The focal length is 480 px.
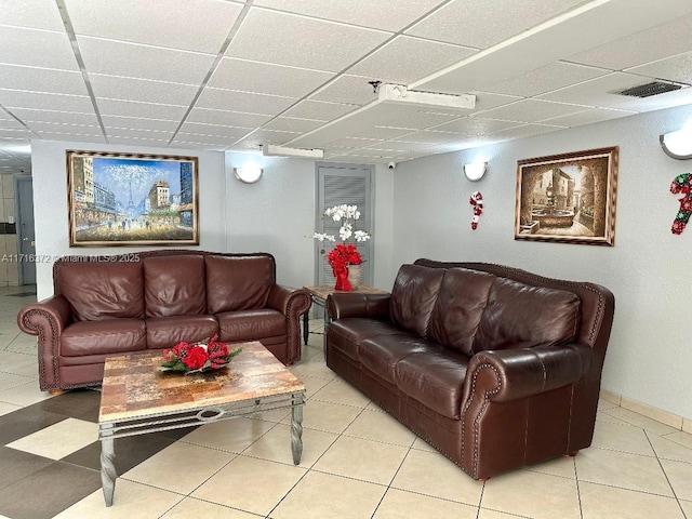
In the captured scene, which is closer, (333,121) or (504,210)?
(333,121)

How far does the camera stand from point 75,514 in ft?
7.11

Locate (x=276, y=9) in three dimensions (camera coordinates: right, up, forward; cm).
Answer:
(-25, 91, 175)

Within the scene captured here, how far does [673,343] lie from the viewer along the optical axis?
124 inches

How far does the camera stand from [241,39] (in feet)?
6.66

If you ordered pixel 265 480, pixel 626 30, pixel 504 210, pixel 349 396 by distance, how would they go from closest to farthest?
pixel 626 30
pixel 265 480
pixel 349 396
pixel 504 210

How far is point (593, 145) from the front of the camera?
3.65 m

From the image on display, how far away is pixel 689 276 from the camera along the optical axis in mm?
3045

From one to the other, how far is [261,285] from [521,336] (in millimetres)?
2656

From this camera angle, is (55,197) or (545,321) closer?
(545,321)

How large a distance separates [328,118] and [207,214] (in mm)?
2406

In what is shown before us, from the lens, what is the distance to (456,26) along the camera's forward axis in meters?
1.89

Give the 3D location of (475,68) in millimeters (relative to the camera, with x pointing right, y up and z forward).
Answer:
(616, 909, 2297)

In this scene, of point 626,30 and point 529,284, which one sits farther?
point 529,284

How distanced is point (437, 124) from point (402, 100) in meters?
1.12

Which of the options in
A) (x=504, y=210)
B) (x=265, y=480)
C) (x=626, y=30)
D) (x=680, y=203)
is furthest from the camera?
(x=504, y=210)

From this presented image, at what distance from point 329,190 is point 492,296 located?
3.36m

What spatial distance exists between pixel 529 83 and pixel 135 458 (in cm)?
299

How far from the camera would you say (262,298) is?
4.72m

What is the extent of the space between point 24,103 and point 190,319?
1.94 meters

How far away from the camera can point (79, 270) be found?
4.20 metres

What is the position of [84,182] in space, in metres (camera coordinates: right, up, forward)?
(-2.66, 0.79, 4.91)

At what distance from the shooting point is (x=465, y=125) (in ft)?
12.3
